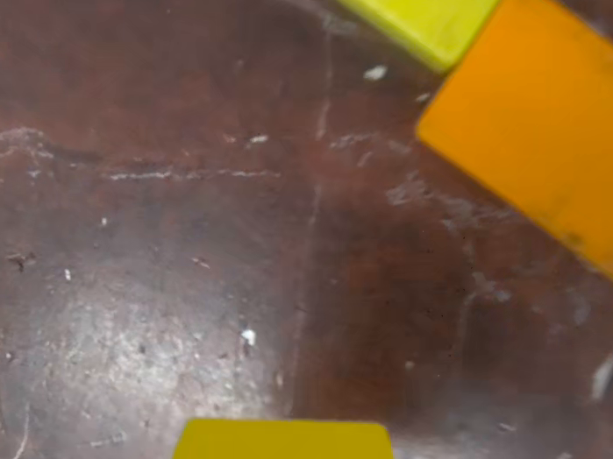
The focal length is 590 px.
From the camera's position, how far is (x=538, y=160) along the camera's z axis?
10.8 cm

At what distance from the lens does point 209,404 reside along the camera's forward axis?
13.5cm

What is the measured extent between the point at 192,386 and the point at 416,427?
0.05m

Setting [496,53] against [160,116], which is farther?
[160,116]

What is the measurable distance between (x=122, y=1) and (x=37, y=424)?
3.74 inches

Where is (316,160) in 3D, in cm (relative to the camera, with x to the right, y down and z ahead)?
(0.1, -1.3, 12.6)

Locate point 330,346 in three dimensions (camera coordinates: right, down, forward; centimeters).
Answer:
(0.5, 2.5, 13.0)

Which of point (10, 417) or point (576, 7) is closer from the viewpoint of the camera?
point (576, 7)

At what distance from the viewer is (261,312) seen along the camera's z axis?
131 mm

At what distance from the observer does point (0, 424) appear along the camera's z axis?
5.57 inches

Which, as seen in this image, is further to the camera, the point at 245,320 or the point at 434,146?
the point at 245,320

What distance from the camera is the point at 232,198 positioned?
12.9 centimetres

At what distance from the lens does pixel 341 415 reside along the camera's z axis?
0.433 ft

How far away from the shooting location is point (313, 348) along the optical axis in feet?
0.43

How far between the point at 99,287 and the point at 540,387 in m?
0.10

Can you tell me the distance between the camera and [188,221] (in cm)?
13.0

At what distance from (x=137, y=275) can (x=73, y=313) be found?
0.062 feet

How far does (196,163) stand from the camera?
0.422ft

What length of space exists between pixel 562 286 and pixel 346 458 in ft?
0.23

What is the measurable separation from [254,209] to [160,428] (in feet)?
0.18

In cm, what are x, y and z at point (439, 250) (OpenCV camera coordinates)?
(2.7, 0.5, 12.6)
